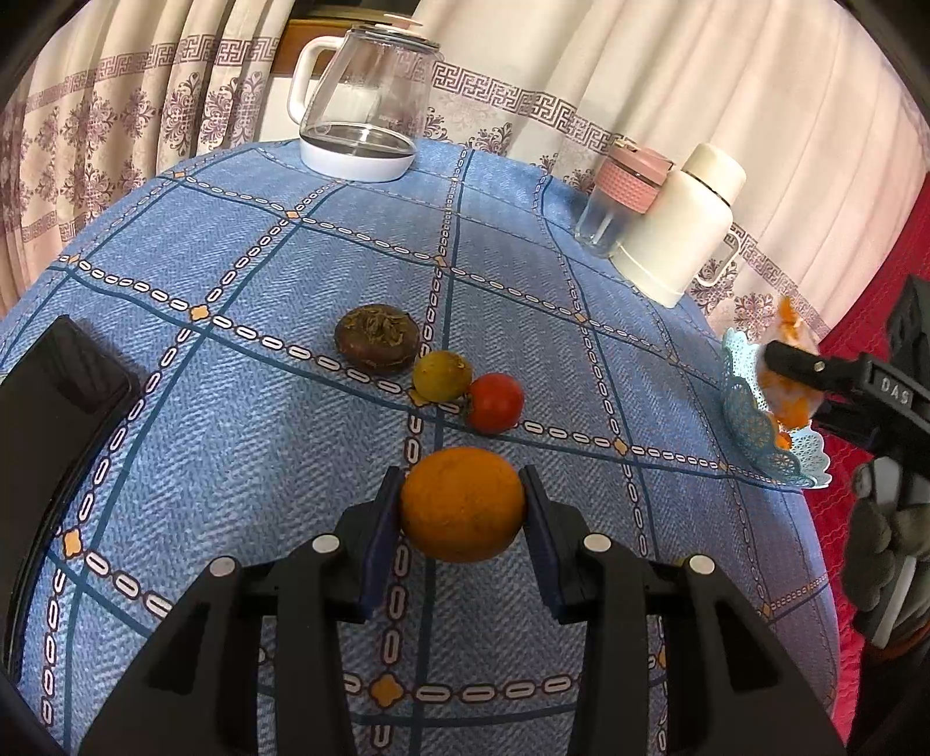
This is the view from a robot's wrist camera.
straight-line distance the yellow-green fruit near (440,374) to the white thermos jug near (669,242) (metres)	0.41
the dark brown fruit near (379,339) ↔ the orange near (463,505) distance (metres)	0.10
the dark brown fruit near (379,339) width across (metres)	0.04
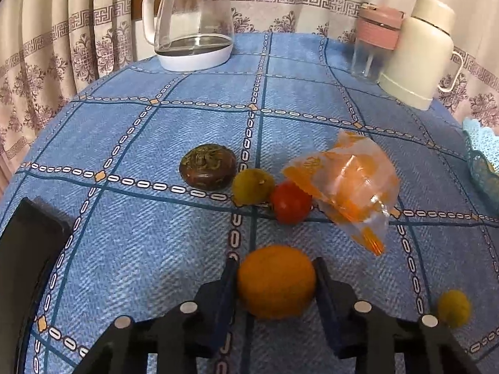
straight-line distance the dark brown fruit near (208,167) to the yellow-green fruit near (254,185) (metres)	0.04
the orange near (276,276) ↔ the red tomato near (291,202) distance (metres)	0.06
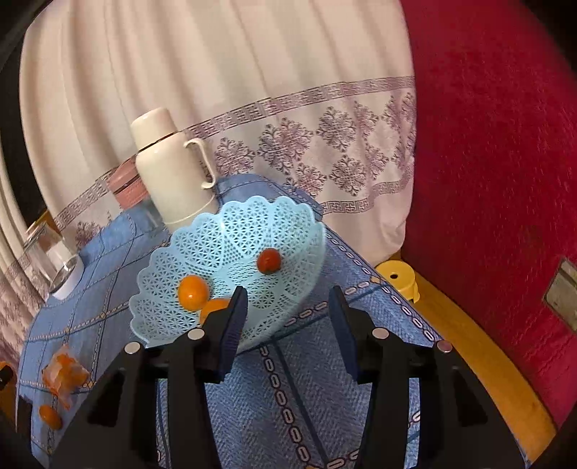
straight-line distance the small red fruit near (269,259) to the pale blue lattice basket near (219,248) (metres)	0.09
